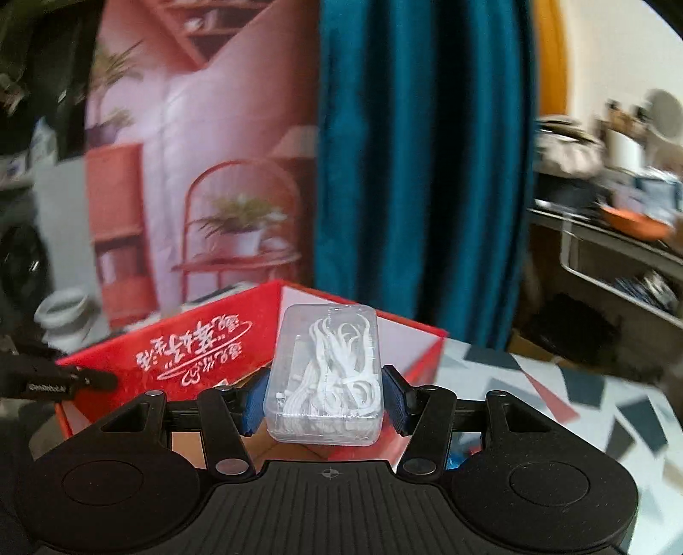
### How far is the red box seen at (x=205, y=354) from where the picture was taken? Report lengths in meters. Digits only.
0.346

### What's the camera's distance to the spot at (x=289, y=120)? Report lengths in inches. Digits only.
39.1

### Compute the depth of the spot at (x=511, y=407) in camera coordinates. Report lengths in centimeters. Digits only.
7.6

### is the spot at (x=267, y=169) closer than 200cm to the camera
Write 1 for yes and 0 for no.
1

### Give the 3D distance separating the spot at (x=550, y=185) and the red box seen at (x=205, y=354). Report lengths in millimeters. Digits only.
790

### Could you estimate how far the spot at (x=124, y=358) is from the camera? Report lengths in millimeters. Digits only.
261

